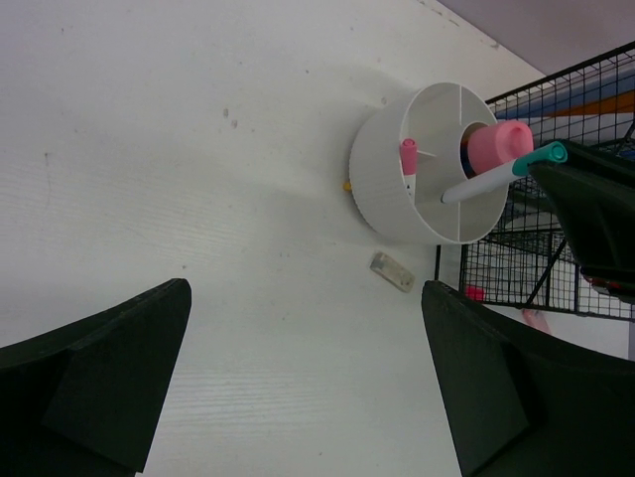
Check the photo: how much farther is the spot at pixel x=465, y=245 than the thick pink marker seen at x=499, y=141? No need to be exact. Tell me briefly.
Something like 18 cm.
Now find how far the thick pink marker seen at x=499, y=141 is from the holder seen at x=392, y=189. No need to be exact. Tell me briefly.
Roughly 9 cm in a straight line.
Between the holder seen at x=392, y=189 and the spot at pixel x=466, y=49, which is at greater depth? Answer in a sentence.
The spot at pixel x=466, y=49 is further.
